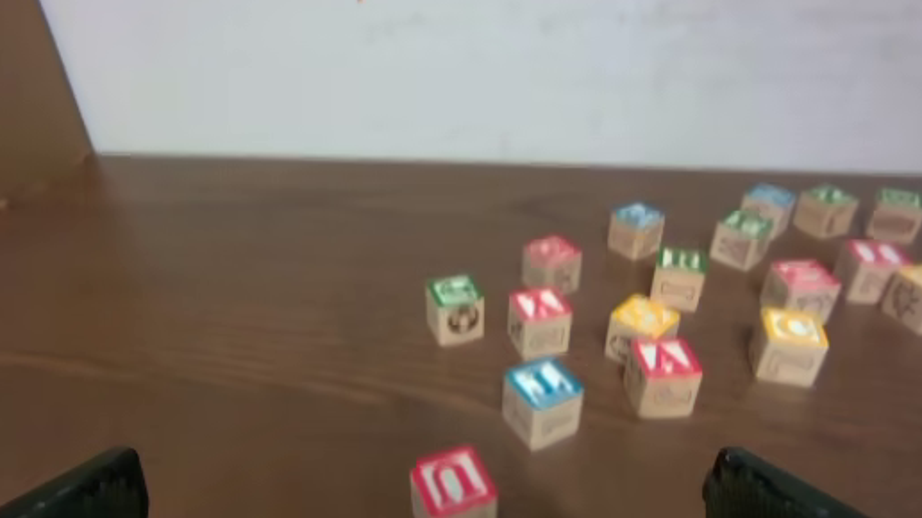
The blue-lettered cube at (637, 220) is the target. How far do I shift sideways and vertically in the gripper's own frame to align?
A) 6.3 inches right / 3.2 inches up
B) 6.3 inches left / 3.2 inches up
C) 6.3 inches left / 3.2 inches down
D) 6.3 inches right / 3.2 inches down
D) 6.3 inches right / 3.2 inches down

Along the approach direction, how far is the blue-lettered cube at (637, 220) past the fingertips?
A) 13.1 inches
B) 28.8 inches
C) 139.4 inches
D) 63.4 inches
A) 13.1 inches

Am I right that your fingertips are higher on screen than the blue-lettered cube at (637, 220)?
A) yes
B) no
B) no

